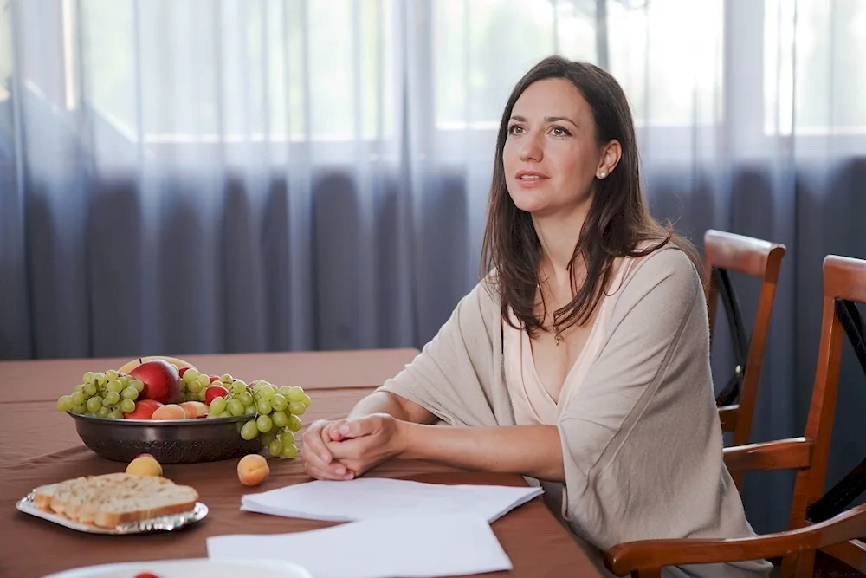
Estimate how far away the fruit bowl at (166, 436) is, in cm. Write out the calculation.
Opposite edges: (80, 438), (260, 439)
True size ≈ 22.2 cm
Size in the image = √((260 − 80)² + (439 − 438)²) = 180 px
Focal length ≈ 2090 px
Depth = focal length × true size ÷ size in the image = 2090 × 22.2 ÷ 180 = 257.8 cm
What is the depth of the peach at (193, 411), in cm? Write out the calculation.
Opposite edges: (180, 407), (208, 407)
True size ≈ 3.5 cm
Size in the image = 208 − 180 = 28 px
Depth = focal length × true size ÷ size in the image = 2090 × 3.5 ÷ 28 = 261.2 cm
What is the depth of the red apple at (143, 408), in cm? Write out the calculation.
Opposite edges: (125, 418), (162, 405)
True size ≈ 4.9 cm
Size in the image = √((162 − 125)² + (418 − 405)²) = 39 px
Depth = focal length × true size ÷ size in the image = 2090 × 4.9 ÷ 39 = 262.6 cm
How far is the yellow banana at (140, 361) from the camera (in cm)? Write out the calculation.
Opposite edges: (117, 370), (194, 365)
True size ≈ 10.0 cm
Size in the image = √((194 − 117)² + (370 − 365)²) = 77 px
Depth = focal length × true size ÷ size in the image = 2090 × 10.0 ÷ 77 = 271.4 cm
